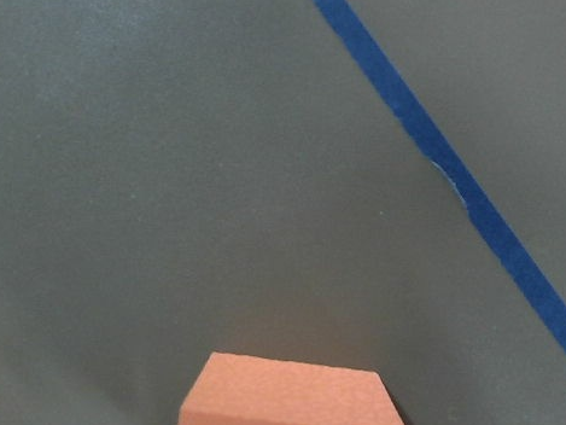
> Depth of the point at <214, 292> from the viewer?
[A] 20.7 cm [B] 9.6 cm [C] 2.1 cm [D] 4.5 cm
[A] 20.7 cm
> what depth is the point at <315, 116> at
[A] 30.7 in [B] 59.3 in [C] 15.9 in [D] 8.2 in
[D] 8.2 in
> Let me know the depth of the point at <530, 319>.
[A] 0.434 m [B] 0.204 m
[B] 0.204 m
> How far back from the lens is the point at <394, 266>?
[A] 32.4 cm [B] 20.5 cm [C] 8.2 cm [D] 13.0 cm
[B] 20.5 cm
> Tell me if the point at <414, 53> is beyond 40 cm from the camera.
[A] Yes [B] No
[B] No
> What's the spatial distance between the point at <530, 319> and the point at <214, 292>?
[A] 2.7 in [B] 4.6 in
[B] 4.6 in
